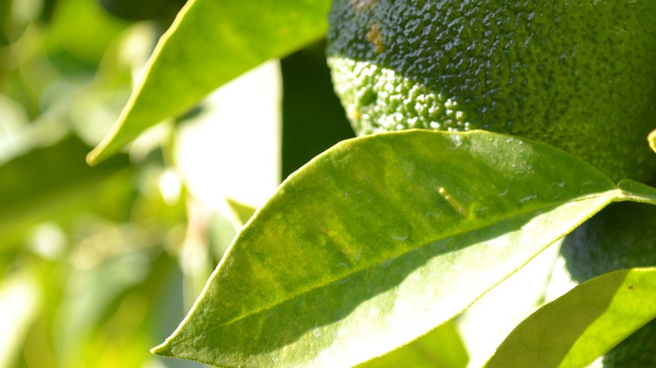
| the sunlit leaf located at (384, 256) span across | 3.4 cm |
